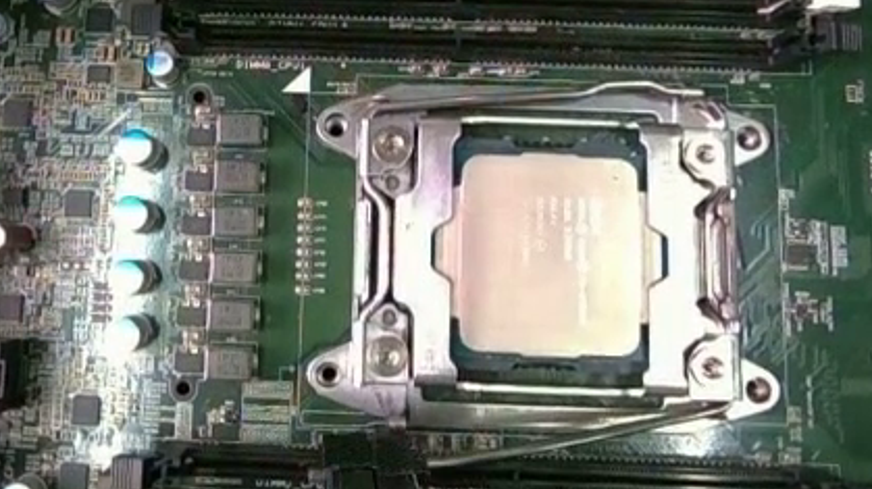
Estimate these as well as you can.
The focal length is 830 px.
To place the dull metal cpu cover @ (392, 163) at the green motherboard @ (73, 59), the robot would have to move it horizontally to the left in the image.
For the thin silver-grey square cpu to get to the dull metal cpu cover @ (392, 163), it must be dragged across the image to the left.
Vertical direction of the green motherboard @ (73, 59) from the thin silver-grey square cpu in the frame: up
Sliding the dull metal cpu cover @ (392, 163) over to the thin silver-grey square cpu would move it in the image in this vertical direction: down.
